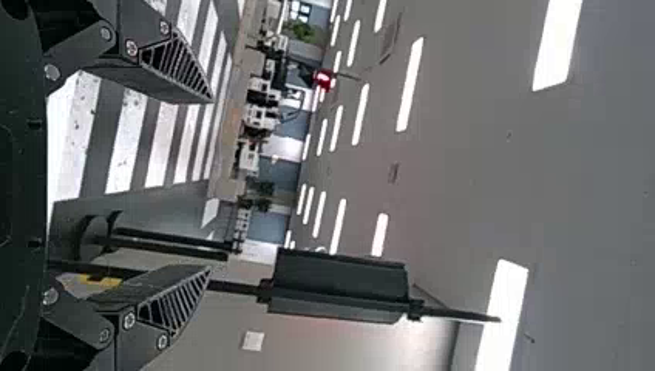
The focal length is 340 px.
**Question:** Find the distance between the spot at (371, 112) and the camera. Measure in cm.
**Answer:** 558.9 centimetres or so.

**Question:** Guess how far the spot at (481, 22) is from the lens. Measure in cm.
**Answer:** Looks like 296.0 centimetres.

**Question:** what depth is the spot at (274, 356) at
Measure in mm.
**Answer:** 2199 millimetres, roughly.

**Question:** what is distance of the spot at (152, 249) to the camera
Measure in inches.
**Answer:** I'd estimate 82.0 inches.

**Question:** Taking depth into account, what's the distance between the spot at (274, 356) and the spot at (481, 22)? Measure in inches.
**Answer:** It comes to 125.8 inches.

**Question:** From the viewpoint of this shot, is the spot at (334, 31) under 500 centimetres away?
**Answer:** No.

